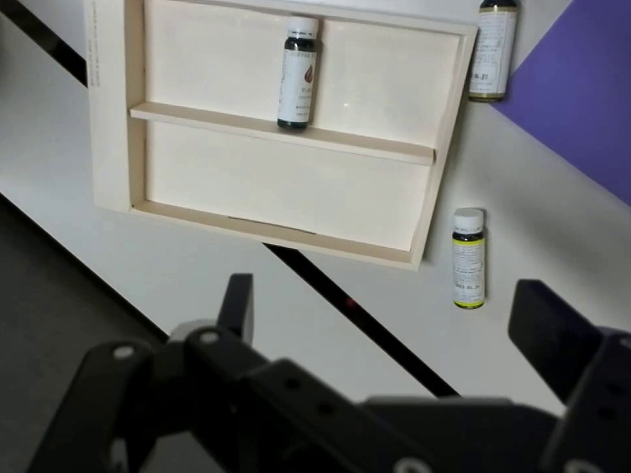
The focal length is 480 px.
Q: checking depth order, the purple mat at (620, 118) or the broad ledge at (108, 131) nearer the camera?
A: The purple mat.
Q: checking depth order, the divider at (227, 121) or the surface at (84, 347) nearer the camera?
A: The divider at (227, 121).
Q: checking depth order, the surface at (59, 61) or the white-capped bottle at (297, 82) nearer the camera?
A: The white-capped bottle at (297, 82).
